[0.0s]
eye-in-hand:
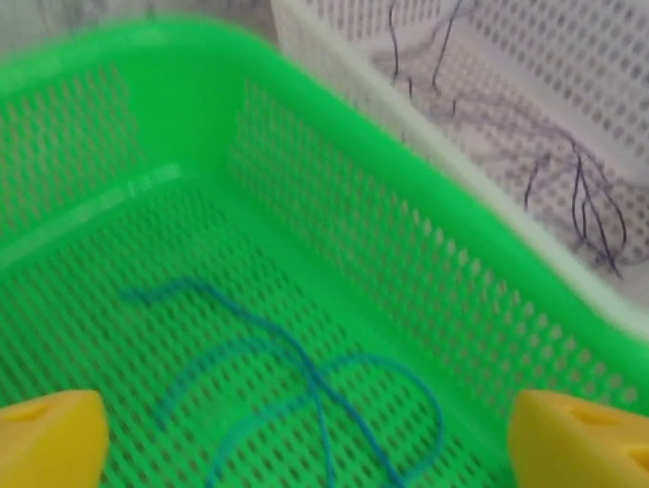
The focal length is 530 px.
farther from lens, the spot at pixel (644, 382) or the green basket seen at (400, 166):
the green basket seen at (400, 166)
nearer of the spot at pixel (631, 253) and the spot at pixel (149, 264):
the spot at pixel (149, 264)
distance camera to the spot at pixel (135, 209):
323 millimeters
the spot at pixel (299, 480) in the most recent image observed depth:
254 millimeters
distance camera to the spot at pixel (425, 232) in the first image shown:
257 millimeters
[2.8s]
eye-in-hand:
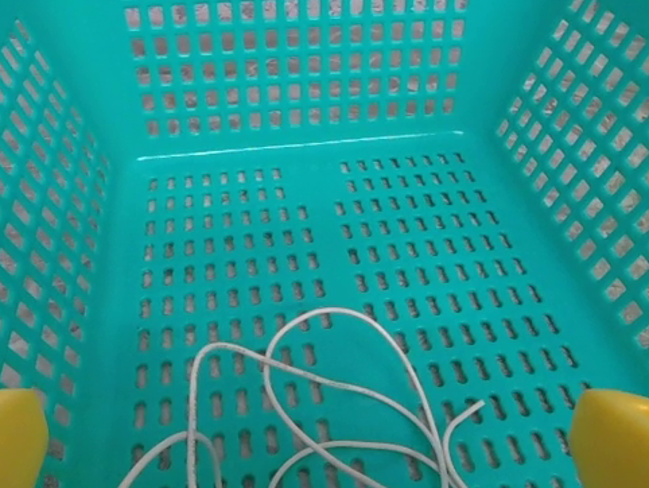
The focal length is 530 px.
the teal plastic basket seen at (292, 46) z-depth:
246 millimeters
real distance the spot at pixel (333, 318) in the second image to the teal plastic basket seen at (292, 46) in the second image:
129 millimeters
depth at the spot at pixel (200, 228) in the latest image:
242 millimeters
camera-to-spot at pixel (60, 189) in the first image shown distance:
295 millimeters
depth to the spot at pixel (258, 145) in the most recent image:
277 millimeters
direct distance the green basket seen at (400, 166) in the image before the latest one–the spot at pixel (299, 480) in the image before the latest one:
157 millimeters
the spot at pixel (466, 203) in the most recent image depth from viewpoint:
263 millimeters
